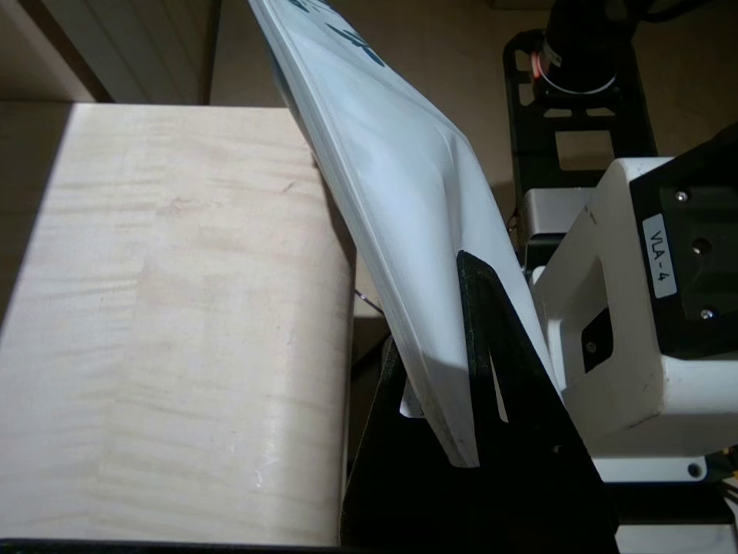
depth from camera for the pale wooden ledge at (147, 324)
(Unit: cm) 32.0 centimetres from the camera.
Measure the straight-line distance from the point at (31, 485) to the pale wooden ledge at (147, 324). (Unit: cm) The distance is about 10.3 centimetres.
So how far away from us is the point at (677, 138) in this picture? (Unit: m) I'd say 1.257 metres.
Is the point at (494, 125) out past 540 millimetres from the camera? yep
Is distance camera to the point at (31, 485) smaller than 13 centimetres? nope
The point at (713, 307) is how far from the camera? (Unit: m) It's 0.202 metres away.
